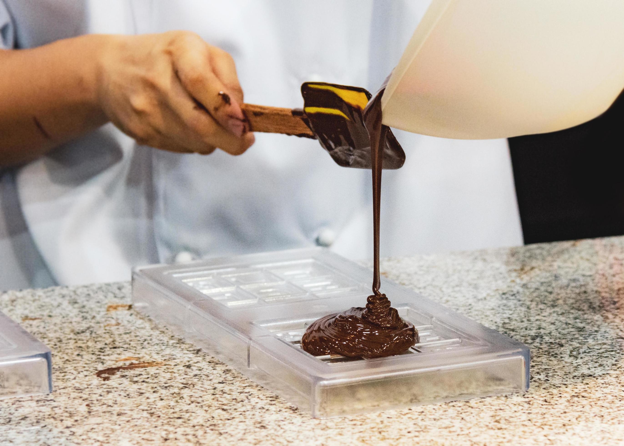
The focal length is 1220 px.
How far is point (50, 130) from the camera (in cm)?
112.6
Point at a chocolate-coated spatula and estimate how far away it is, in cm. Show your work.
Pixel: (329, 124)
Endpoints: (242, 104), (402, 149)
Apparent span = sqrt((402 - 242)**2 + (149 - 104)**2) = 166 px
Physical span ~ 11.6 cm
Distance from the camera = focal length * physical span / apparent span = 1220 * 11.6 / 166 = 85.3 cm
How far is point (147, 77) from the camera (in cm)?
107.4
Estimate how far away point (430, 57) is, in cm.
65.7
